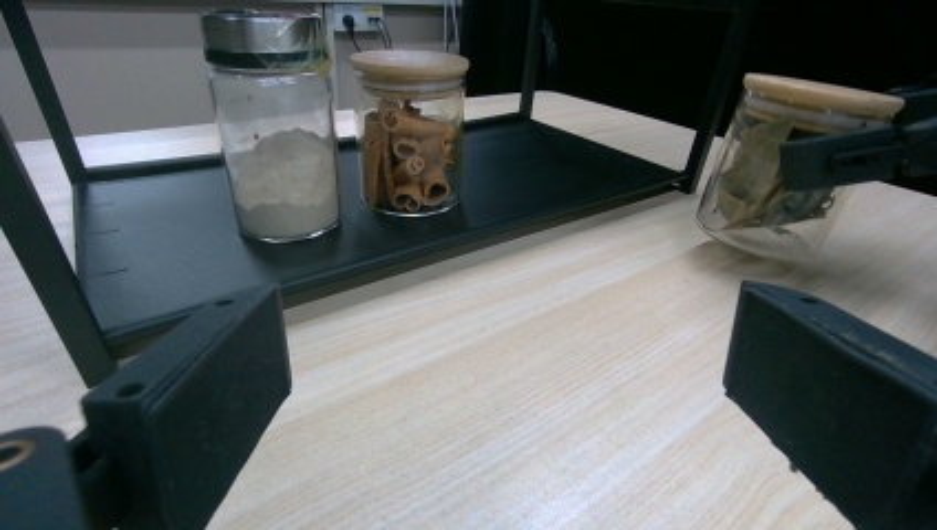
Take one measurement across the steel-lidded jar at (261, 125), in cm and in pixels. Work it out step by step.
Real span ≈ 5.7 cm
Edges: (220, 129), (332, 119)
Span in the image = √((332 − 220)² + (129 − 119)²) = 112 px
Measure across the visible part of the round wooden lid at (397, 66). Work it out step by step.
Real span ≈ 6.9 cm
Edges: (354, 66), (467, 66)
Span in the image = 467 − 354 = 113 px
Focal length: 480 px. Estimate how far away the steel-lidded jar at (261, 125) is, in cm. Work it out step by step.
Distance = focal length × real span ÷ span in the image = 480 × 5.7 ÷ 112 = 24.4 cm
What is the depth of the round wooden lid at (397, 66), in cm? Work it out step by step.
Distance = focal length × real span ÷ span in the image = 480 × 6.9 ÷ 113 = 29.3 cm
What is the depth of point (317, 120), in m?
0.254
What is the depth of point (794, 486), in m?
0.166
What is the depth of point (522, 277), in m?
0.278
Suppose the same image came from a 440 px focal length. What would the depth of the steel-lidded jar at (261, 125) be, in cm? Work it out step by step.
Distance = focal length × real span ÷ span in the image = 440 × 5.7 ÷ 112 = 22.4 cm
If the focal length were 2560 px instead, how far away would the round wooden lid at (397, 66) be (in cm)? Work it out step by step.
Distance = focal length × real span ÷ span in the image = 2560 × 6.9 ÷ 113 = 156.3 cm
